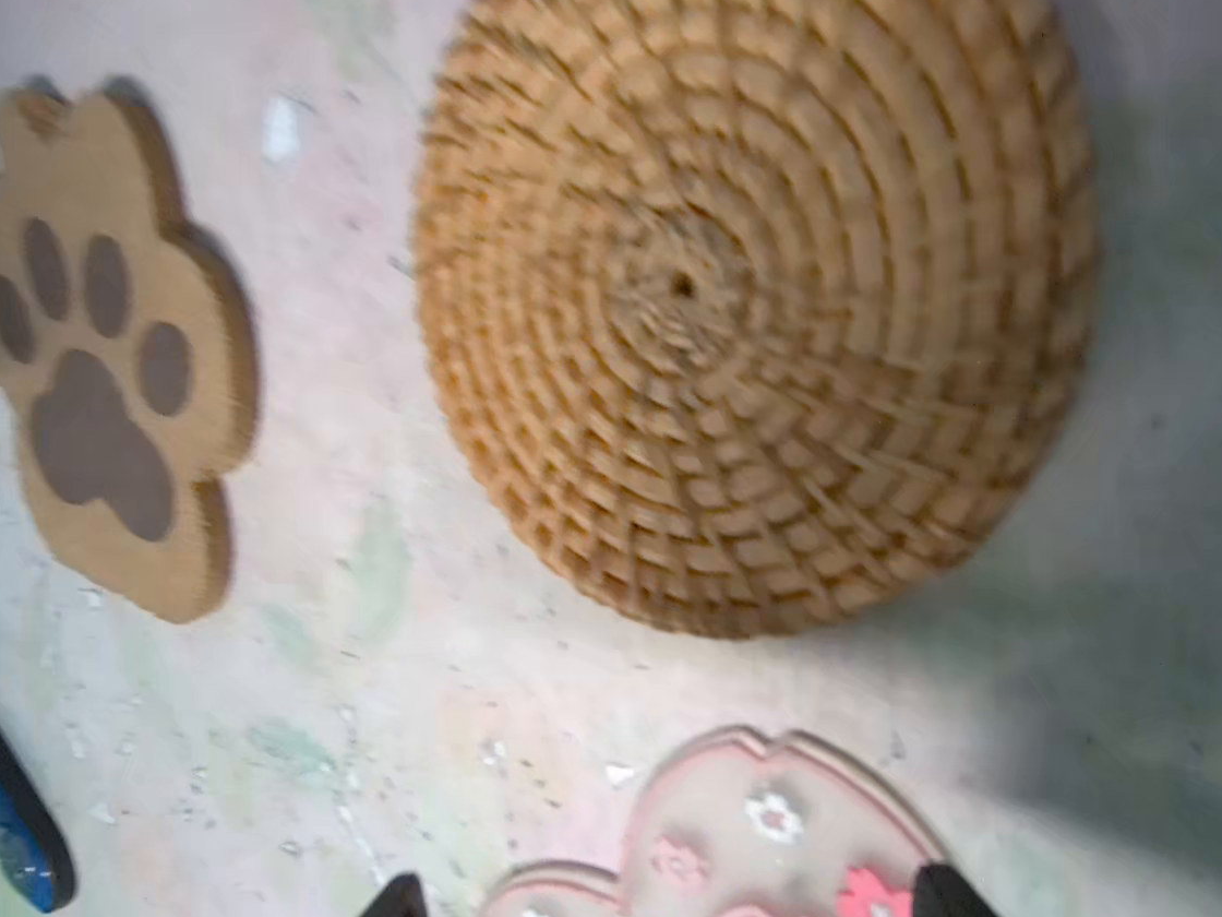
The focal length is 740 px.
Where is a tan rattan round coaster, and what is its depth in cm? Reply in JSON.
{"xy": [757, 222], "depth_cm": 10.2}
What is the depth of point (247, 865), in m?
0.216
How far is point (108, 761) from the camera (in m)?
0.245
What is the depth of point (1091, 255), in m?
0.085
